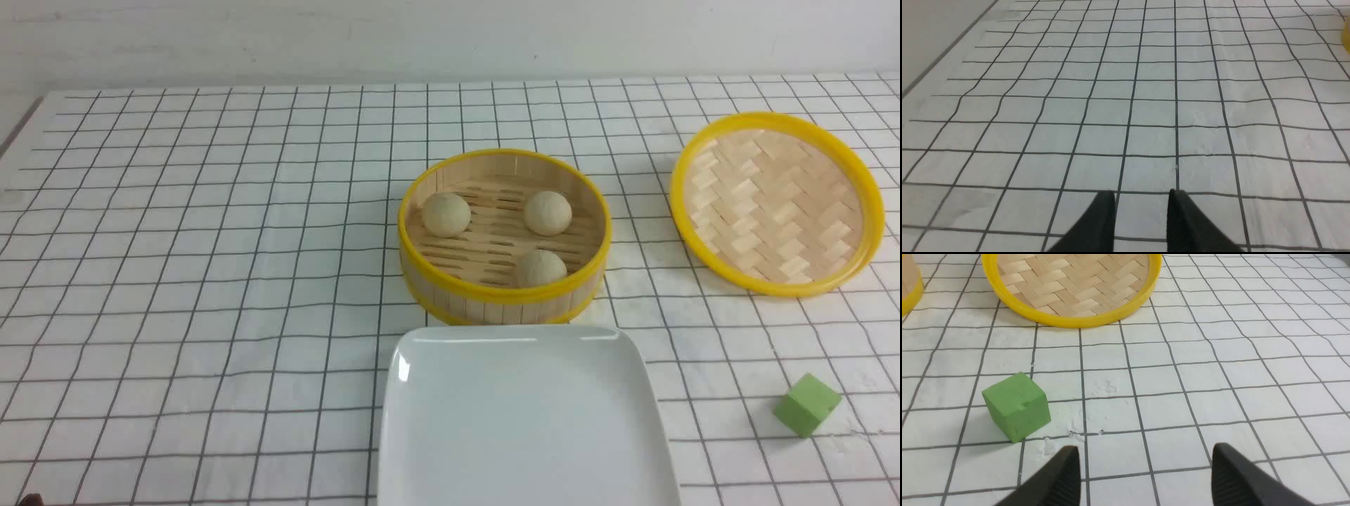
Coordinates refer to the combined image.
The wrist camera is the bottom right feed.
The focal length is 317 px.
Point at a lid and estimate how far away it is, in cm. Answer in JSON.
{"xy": [1069, 285], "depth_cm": 39.4}
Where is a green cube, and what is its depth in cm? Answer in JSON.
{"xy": [1017, 405], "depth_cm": 22.6}
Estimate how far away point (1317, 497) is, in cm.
22.6
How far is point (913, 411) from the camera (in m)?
0.261
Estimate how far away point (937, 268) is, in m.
0.443
